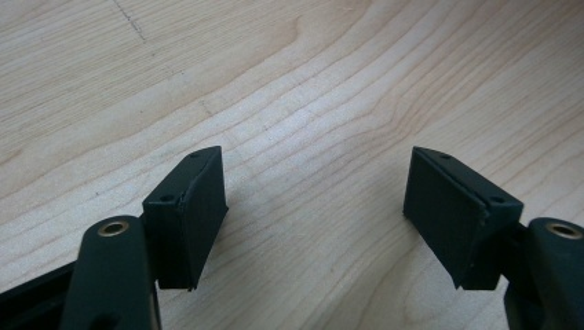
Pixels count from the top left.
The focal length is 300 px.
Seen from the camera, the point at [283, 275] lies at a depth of 0.093 metres.
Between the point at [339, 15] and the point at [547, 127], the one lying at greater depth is the point at [339, 15].
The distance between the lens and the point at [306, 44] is 0.142 metres.
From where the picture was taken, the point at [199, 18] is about 0.150 metres away.
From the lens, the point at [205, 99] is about 0.126 metres away.
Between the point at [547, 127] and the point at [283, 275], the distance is 0.121 metres.
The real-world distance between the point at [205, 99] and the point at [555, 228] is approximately 0.119 metres.
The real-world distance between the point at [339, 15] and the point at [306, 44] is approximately 0.028 metres.
